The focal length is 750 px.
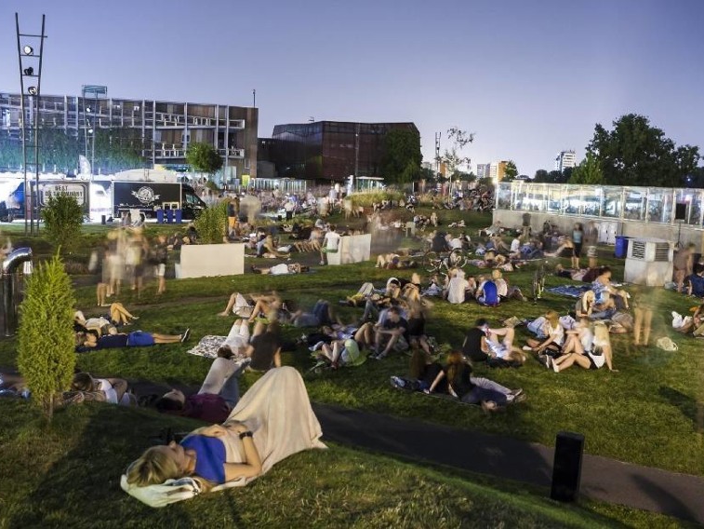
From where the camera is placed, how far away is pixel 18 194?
124ft

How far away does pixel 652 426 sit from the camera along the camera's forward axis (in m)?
9.90

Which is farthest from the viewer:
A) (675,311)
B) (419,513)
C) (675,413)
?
(675,311)

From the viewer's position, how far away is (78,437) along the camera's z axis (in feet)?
23.6

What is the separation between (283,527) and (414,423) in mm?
4498

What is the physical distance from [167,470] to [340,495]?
143 cm

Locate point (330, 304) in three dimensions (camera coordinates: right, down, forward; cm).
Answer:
(-46, 84, 1597)

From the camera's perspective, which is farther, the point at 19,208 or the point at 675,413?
the point at 19,208

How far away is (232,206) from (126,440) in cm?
3067

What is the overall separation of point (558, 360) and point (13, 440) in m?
8.30

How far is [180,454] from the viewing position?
6049 millimetres

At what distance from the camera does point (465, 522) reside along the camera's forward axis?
230 inches

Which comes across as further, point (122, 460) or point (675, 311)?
point (675, 311)

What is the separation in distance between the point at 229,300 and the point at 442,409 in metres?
8.06

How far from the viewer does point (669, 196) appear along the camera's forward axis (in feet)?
99.7

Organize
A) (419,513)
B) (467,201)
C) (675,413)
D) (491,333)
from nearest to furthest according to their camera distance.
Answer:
(419,513), (675,413), (491,333), (467,201)

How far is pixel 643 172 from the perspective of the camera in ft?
192

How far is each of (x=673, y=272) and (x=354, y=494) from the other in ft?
59.8

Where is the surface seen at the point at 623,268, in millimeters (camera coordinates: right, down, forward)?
(9135, 141, 25101)

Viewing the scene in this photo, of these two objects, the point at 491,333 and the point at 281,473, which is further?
the point at 491,333

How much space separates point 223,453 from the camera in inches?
246

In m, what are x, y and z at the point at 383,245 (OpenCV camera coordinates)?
(1.36, -0.82, 32.09)

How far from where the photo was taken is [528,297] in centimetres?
1909
